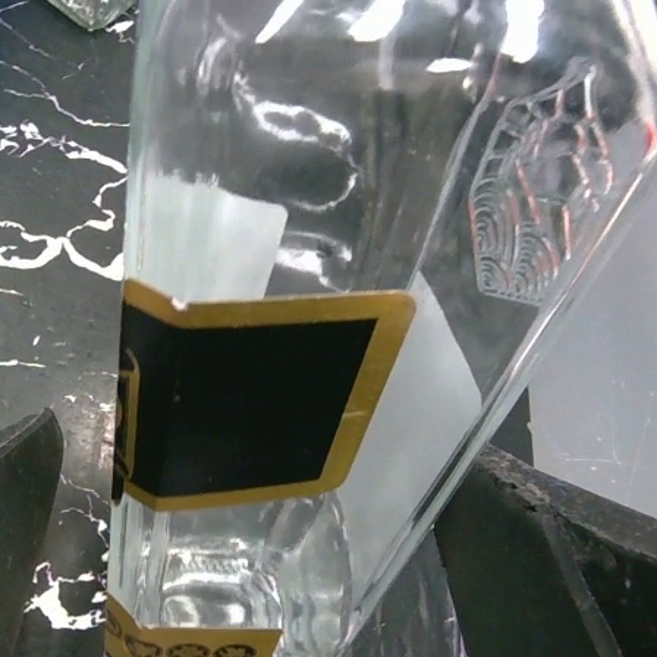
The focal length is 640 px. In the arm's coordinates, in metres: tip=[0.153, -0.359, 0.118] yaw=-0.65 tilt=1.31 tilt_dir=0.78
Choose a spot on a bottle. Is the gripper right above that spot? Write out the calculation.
Bottle: at (398, 153)
Spot straight below the gripper: (236, 433)
Error right in the picture: about -0.025 m (measured in the arm's xy plane; from this camera angle, the point appears right of the landing spot)
Error up in the picture: about 0.005 m
Picture right, in the arm's axes = (cos(yaw), sin(yaw)) = (cos(-0.65), sin(-0.65)) = (0.796, -0.605)
Picture up, in the arm's axes = (-sin(yaw), cos(yaw)) = (0.605, 0.796)
Move = error right * picture right + error up * picture up = -0.025 * (0.796, -0.605) + 0.005 * (0.605, 0.796) = (-0.017, 0.019) m
Goal = tip + move = (0.153, -0.359) + (-0.017, 0.019) = (0.136, -0.340) m
Length of the move = sqrt((-0.017)^2 + 0.019^2) = 0.025 m
Lined up (within 0.02 m)? 0.025 >= 0.02, so no
